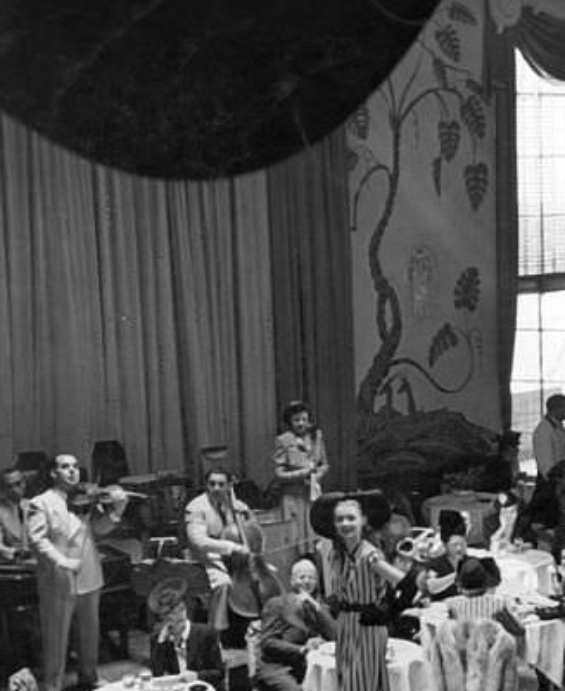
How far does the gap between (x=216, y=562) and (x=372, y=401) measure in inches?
31.7

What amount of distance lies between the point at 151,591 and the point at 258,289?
109 centimetres

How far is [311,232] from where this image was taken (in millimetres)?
6043

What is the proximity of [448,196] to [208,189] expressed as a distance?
1.82 m

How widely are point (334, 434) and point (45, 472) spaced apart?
1.22 metres

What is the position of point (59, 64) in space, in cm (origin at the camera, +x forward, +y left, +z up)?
(505, 63, 79)

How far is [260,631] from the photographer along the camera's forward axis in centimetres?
797

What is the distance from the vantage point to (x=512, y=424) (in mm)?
7078

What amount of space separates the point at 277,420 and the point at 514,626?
4240 mm

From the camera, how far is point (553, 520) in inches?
312

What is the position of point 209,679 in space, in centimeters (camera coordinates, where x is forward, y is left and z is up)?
(836, 35, -159)

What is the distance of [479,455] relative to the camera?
711cm

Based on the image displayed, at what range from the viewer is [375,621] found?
7483mm

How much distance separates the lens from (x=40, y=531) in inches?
204

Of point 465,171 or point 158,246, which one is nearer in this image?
point 158,246

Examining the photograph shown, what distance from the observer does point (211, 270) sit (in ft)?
18.5

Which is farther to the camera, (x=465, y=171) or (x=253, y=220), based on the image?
(x=465, y=171)

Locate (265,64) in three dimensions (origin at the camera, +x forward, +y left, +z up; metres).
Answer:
(5.38, 0.05, 0.84)

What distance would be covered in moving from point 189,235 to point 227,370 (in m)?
0.52

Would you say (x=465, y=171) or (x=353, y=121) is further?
(x=465, y=171)

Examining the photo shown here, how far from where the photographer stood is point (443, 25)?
6.20 m
